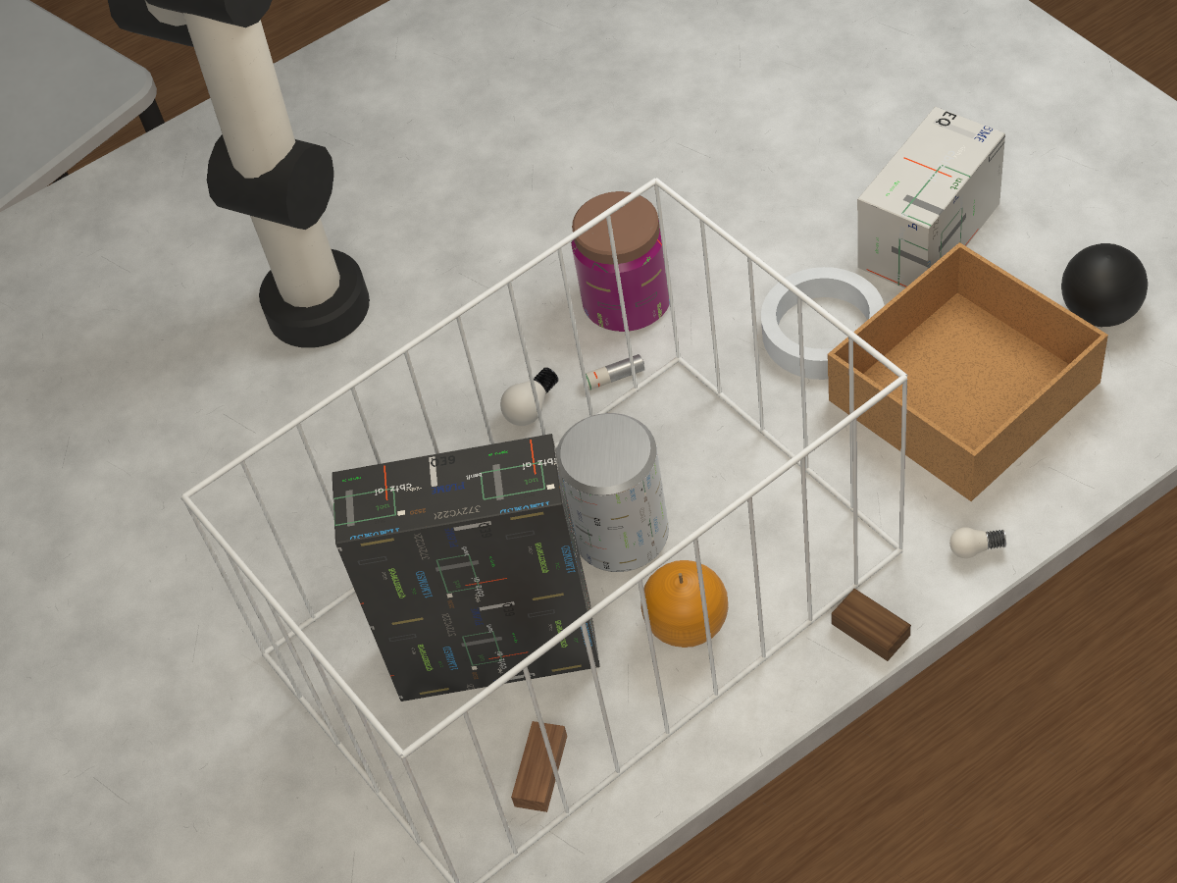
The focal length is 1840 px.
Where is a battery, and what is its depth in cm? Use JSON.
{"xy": [613, 372], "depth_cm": 150.5}
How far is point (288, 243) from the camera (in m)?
1.50
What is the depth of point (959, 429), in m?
1.44
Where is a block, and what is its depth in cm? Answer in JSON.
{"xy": [538, 768], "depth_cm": 129.4}
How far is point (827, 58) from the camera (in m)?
1.72
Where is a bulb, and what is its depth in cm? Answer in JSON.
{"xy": [975, 542], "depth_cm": 135.7}
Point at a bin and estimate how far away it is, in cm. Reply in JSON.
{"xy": [969, 369], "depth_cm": 147.5}
